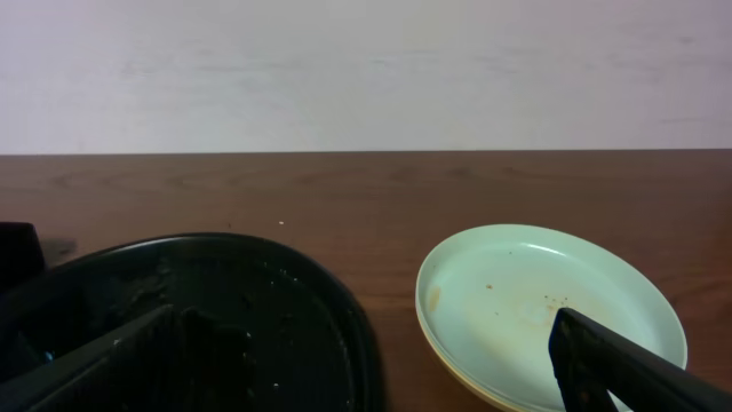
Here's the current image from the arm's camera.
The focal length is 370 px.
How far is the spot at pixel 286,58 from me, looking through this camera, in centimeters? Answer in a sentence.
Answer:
The estimated depth of the spot at pixel 286,58 from the camera is 55.7 cm.
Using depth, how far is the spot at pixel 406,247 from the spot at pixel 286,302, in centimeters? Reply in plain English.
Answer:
Straight-line distance, the spot at pixel 406,247 to the spot at pixel 286,302: 14.0 cm.
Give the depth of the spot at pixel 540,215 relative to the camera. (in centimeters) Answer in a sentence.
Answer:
From the lens, the spot at pixel 540,215 is about 44.8 cm away.
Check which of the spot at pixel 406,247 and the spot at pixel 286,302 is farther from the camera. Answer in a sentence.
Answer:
Looking at the spot at pixel 406,247 and the spot at pixel 286,302, the one further back is the spot at pixel 406,247.
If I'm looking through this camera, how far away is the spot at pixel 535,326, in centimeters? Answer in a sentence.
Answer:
The spot at pixel 535,326 appears at a camera distance of 29.8 cm.
